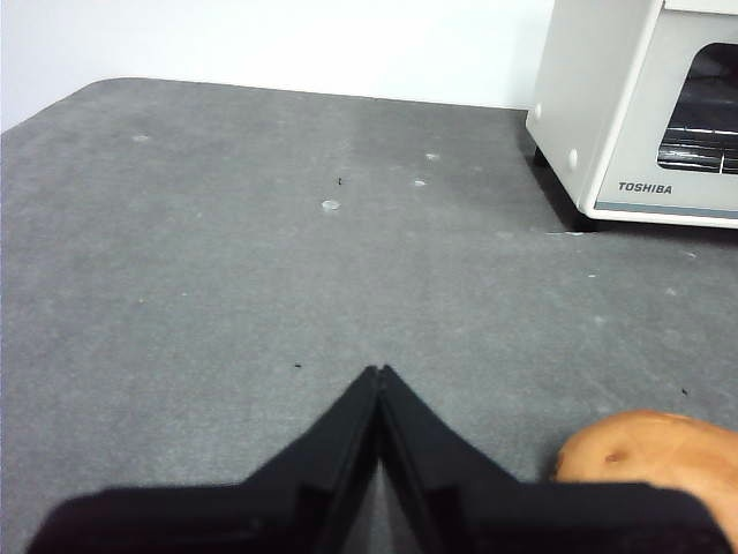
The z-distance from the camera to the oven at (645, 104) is 36.3 centimeters.
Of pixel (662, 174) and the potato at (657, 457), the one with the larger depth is pixel (662, 174).
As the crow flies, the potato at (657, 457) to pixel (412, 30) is 63.5 centimeters.
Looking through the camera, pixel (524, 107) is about 74.6 centimeters away.
